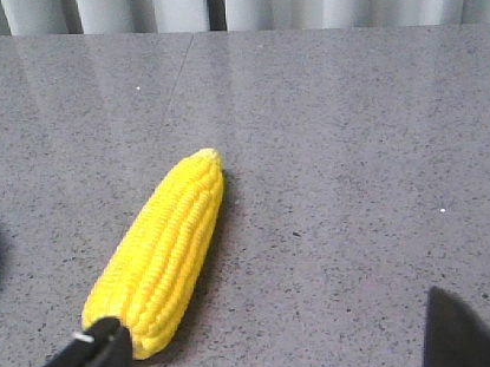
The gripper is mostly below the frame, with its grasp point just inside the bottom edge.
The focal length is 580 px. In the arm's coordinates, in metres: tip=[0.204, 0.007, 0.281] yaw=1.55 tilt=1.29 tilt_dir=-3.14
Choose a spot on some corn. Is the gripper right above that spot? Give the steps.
Corn: pixel (144, 288)
Where the gripper would land: below the image
Error right in the image ~ -0.081 m
Error up in the image ~ 0.140 m
Image right, in the arm's axes = (cos(yaw), sin(yaw)) = (cos(1.55), sin(1.55)) = (0.021, 1.000)
Image up, in the arm's axes = (-sin(yaw), cos(yaw)) = (-1.000, 0.021)
Move = error right * image right + error up * image up = -0.081 * (0.021, 1.000) + 0.140 * (-1.000, 0.021) = (-0.142, -0.078) m
Target = tip + move = (0.204, 0.007) + (-0.142, -0.078) = (0.062, -0.071) m
Distance to move = sqrt((-0.142)**2 + (-0.078)**2) = 0.162 m
Lined up (within 0.02 m)? 0.162 >= 0.02, so no
